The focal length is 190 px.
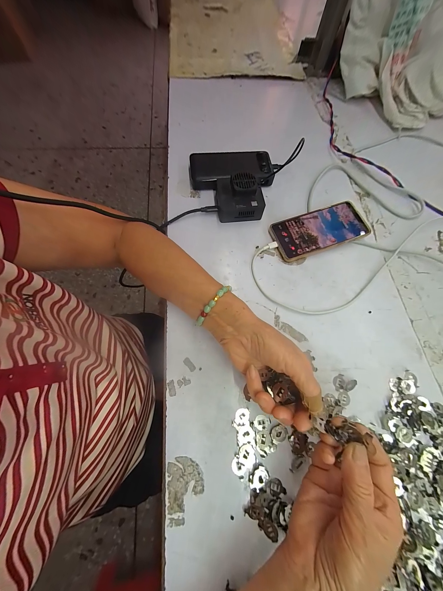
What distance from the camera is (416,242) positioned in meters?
0.35

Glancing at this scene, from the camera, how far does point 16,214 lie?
7.08 inches

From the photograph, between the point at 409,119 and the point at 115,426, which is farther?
the point at 409,119

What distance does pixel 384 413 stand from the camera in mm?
251

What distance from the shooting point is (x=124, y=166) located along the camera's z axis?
1.66m

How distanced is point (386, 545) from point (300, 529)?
6.3cm

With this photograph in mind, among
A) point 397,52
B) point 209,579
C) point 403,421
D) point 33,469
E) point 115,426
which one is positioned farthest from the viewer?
point 397,52

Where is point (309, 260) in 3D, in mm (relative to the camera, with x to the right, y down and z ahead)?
(147, -58, 323)

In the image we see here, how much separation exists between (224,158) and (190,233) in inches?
7.08

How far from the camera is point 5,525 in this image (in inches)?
5.74

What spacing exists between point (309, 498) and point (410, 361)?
0.23m

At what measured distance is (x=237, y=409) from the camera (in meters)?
0.24

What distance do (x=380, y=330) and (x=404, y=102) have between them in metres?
0.58

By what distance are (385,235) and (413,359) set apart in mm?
217

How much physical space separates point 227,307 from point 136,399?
0.27m

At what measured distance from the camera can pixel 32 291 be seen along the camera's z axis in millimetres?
206

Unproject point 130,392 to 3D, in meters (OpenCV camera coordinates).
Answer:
(-0.158, 0.170, 0.338)

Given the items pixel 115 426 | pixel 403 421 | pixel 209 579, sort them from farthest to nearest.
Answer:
pixel 115 426
pixel 403 421
pixel 209 579

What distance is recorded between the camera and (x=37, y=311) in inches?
8.25

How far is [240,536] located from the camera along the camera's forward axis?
203 mm

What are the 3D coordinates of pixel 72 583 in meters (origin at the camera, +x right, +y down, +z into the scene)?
(-0.545, 1.055, 0.710)

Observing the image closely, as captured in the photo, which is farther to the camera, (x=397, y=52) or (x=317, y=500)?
(x=397, y=52)

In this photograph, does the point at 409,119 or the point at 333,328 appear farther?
the point at 409,119
